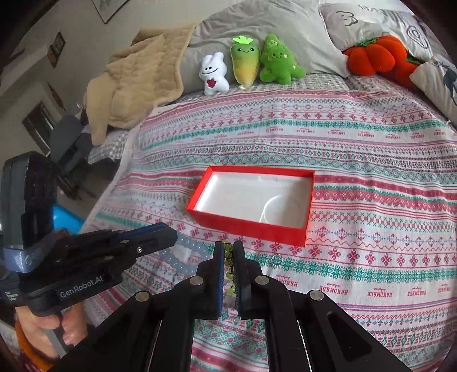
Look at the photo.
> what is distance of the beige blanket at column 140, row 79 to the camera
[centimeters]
The depth is 70.0 cm.
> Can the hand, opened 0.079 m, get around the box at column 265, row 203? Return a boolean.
False
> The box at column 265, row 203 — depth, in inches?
Roughly 9.7 in from the viewpoint.
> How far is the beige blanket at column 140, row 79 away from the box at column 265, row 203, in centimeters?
About 96.9 cm, straight-line.
